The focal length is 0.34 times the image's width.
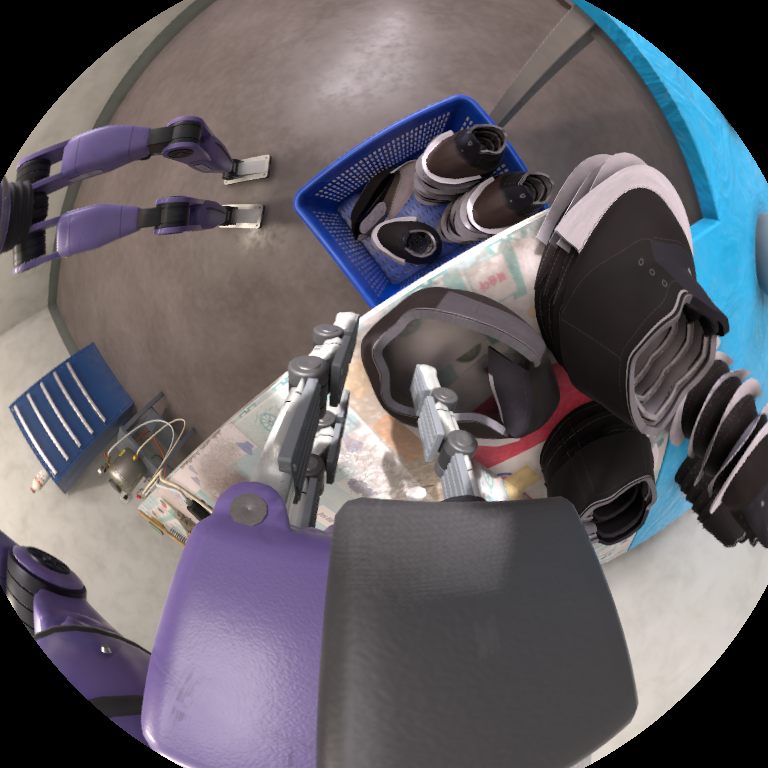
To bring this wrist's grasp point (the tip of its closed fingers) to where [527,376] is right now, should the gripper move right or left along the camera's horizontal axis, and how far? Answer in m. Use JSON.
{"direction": "right", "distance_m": 0.096}

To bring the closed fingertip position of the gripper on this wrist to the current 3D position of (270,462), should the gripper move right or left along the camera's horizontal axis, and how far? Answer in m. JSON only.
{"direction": "left", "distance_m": 0.027}

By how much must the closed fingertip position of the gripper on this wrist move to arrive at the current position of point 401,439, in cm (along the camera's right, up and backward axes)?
(1.9, -5.6, -11.9)

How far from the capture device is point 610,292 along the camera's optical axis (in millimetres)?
102

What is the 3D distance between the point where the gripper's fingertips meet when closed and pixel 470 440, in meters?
0.06

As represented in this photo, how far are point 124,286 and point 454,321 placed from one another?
185.1 centimetres

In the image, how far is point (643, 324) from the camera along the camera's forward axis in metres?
0.09

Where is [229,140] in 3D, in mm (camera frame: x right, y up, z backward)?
(-622, 981, -585)

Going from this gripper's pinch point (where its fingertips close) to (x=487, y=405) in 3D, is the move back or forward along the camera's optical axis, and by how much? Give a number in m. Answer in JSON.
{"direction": "forward", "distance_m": 0.087}

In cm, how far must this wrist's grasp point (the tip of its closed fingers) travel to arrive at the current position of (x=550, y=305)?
13.8

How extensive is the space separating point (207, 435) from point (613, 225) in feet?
6.31

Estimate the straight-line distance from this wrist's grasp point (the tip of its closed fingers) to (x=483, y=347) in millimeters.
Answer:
109

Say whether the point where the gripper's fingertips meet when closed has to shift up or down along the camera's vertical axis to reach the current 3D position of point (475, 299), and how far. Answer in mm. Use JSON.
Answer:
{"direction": "up", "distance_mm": 60}

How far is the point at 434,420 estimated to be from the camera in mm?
121

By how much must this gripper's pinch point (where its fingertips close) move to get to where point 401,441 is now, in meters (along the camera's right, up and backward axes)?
(0.019, -0.058, -0.120)

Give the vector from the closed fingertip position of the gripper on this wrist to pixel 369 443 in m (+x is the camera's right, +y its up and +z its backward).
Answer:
(-0.016, -0.062, -0.125)

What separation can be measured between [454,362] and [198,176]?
1.29 m

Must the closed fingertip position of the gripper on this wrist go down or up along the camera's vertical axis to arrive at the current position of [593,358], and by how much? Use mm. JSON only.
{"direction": "up", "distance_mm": 19}

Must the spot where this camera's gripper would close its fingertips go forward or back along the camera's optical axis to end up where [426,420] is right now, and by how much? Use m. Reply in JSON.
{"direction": "back", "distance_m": 0.024}

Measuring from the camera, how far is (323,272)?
2.897 feet
